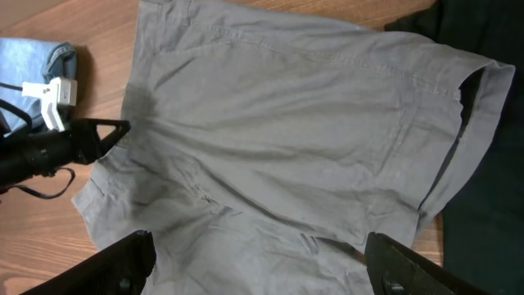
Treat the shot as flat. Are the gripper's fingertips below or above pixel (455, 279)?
The gripper's fingertips appear above pixel (455, 279) in the shot.
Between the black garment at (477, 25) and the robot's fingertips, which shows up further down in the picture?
In the picture, the robot's fingertips appear further down.
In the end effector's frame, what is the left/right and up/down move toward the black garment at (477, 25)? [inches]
You'd move 9.3in right and 2.8in up.
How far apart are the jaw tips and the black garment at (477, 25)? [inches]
My estimate: 13.7in.
